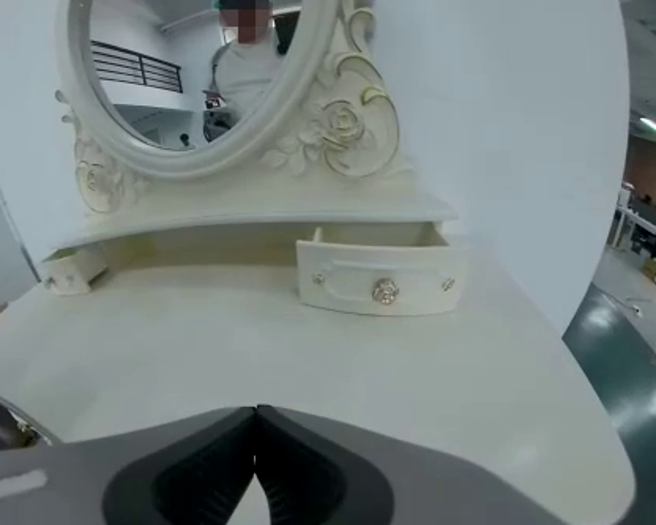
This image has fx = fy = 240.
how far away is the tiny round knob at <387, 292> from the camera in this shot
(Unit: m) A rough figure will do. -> 0.25 meters.
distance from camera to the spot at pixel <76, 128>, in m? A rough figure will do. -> 0.30 meters.
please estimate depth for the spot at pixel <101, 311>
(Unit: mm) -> 246 millimeters.
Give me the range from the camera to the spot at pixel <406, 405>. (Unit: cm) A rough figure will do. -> 17 centimeters.
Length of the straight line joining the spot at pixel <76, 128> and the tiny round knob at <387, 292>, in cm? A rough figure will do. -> 67 centimeters.
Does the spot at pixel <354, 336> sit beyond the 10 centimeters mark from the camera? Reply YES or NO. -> YES.
